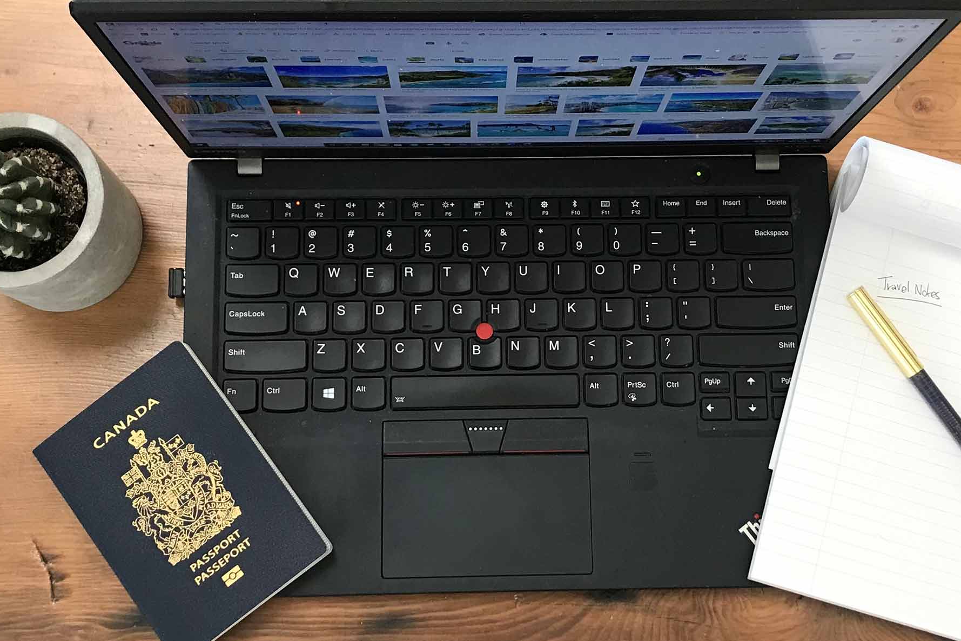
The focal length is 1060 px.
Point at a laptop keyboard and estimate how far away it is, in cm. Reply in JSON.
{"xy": [510, 302], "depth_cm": 50.6}
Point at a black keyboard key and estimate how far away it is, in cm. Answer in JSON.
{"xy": [486, 392], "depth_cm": 50.0}
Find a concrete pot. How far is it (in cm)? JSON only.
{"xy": [85, 249], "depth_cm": 47.1}
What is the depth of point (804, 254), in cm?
52.2
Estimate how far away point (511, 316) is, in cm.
50.5
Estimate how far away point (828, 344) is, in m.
0.510
